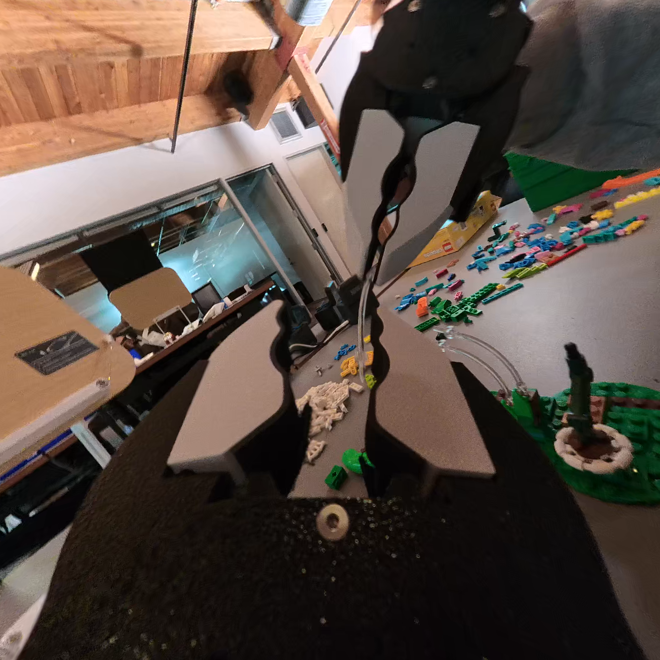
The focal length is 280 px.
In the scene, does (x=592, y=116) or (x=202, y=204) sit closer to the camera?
(x=592, y=116)

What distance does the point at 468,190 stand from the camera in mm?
143

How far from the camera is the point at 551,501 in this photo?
0.056 metres

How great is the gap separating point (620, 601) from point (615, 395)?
0.348 ft

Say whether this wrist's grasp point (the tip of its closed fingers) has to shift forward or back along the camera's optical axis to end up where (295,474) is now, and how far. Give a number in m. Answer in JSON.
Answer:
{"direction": "forward", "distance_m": 0.096}

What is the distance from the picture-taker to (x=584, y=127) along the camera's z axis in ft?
0.666

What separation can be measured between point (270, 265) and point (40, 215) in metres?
2.565

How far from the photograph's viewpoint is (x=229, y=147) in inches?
161.01

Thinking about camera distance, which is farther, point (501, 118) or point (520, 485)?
point (501, 118)

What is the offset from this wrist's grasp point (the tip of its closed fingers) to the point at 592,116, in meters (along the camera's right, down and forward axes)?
(0.185, -0.141, 0.053)

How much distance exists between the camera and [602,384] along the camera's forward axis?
175mm

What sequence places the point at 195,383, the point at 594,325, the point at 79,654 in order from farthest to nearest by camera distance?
the point at 594,325, the point at 195,383, the point at 79,654

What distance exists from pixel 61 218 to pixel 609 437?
431.3cm

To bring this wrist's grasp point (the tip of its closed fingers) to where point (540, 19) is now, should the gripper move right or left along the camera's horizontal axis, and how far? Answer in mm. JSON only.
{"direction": "right", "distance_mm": 136}

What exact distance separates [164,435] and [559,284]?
382mm

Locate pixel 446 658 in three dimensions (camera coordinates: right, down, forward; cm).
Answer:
(1.5, 4.3, 3.6)

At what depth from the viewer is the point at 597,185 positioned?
1.613 ft

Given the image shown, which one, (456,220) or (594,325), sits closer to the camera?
(456,220)

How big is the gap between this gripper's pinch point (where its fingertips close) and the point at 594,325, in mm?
232

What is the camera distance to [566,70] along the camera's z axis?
18.1 cm

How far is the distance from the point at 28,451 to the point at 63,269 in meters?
4.050

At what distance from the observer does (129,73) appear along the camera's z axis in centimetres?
295.2

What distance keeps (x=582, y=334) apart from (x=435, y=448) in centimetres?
24.0

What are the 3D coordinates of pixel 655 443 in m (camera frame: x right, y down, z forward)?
(0.157, 0.055, 0.133)

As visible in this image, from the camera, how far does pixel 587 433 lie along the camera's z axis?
0.130 m

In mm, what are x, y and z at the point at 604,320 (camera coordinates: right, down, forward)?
(224, -8, 226)

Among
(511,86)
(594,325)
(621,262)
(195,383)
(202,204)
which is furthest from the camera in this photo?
(202,204)
